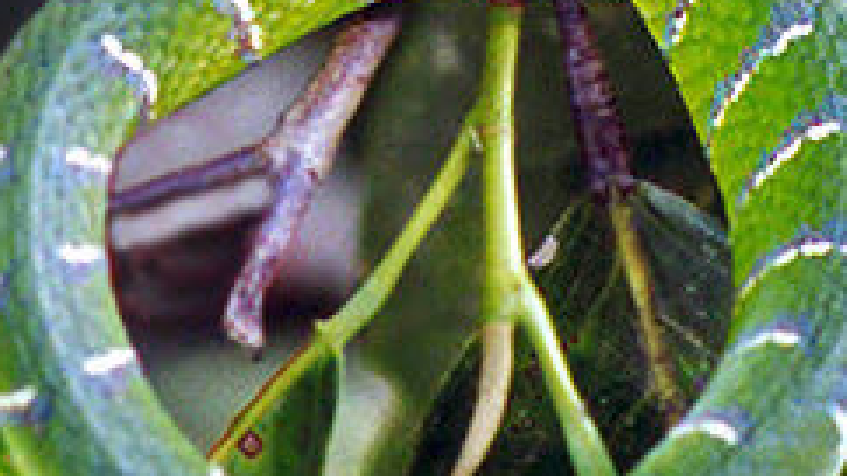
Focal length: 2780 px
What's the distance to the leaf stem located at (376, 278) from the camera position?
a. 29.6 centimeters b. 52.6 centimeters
a. 29.6 centimeters
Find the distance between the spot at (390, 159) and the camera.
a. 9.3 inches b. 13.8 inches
b. 13.8 inches
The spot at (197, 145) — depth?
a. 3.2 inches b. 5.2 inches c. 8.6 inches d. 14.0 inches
d. 14.0 inches
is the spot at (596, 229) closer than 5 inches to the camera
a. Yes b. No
b. No
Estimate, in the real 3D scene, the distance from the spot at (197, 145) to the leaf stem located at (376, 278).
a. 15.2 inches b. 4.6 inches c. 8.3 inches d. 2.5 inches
d. 2.5 inches
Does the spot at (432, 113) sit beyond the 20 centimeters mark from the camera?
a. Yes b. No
a. Yes
